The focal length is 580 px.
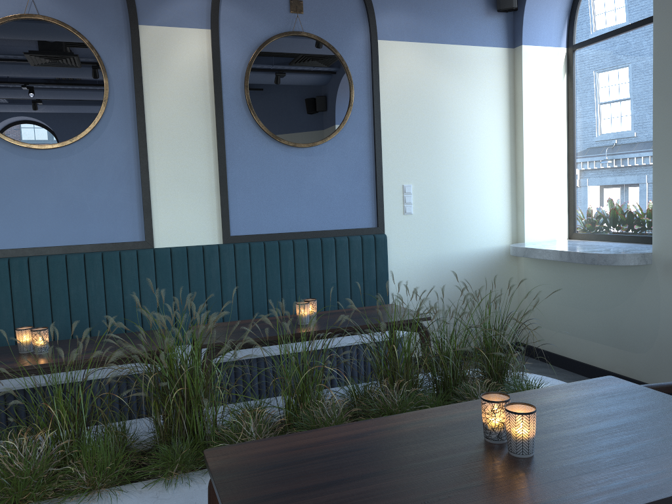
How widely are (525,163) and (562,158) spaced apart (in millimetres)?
392

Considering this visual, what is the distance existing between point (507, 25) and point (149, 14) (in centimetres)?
295

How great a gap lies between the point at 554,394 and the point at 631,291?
8.23ft

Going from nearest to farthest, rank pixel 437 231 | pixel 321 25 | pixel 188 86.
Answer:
pixel 188 86 → pixel 321 25 → pixel 437 231

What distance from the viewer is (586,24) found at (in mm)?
4901

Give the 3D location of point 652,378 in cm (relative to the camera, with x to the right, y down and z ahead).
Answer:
(214, 85, 393)

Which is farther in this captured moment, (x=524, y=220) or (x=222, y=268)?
(x=524, y=220)

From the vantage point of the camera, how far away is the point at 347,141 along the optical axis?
455 cm

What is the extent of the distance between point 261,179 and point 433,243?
5.08 ft

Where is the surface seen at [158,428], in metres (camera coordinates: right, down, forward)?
(-0.66, 0.66, 2.16)

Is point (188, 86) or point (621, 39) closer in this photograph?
point (188, 86)

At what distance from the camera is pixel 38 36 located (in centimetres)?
376

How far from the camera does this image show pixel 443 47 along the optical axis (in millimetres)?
4793

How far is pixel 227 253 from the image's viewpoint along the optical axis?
4204 mm

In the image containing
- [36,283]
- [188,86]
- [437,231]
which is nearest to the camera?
[36,283]

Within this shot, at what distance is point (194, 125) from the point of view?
4.14 metres

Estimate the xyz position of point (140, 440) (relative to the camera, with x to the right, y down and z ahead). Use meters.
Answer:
(-0.78, 0.75, 2.31)

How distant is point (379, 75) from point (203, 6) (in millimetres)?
1420

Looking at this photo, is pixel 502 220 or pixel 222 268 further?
pixel 502 220

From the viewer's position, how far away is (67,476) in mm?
1954

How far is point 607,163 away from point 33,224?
14.3 feet

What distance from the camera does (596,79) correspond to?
4.83 meters

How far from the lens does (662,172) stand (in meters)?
3.75
